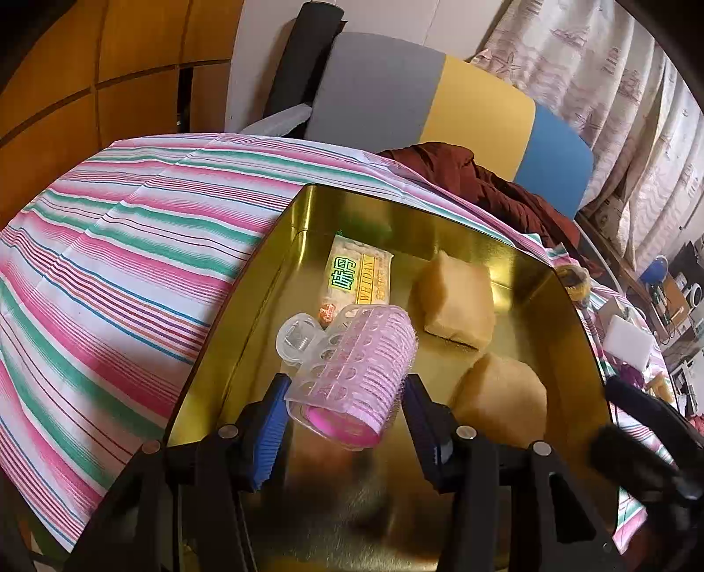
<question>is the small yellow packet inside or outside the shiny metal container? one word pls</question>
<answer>Inside</answer>
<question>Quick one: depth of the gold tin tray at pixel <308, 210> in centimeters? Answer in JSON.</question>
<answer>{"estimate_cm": 22.8}</answer>
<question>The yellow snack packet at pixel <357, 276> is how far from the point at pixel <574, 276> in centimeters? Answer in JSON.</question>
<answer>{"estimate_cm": 31.0}</answer>
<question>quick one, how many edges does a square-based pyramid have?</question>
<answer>8 edges</answer>
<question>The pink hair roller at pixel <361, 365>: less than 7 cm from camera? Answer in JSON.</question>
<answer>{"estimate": false}</answer>
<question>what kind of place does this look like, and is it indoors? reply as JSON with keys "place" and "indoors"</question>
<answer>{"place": "cluttered room with a table, chair and curtains", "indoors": true}</answer>
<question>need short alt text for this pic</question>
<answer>Gripper holding a pink hair roller</answer>
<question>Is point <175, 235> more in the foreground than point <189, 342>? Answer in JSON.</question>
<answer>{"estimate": false}</answer>
